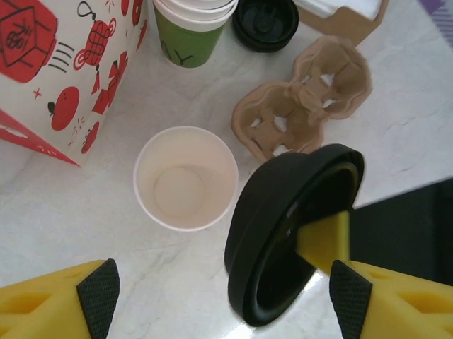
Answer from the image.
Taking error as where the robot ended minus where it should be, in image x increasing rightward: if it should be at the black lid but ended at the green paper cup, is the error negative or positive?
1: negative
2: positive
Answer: 1
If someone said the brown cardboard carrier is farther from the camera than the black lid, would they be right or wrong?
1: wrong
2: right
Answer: 2
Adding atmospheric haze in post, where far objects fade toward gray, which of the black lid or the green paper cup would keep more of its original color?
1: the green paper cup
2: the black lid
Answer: 2
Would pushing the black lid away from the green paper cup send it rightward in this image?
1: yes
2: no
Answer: 1
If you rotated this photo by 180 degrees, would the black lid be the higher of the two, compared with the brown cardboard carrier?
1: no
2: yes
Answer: 2
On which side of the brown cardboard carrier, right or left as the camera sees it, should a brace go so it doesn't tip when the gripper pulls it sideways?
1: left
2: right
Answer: 1
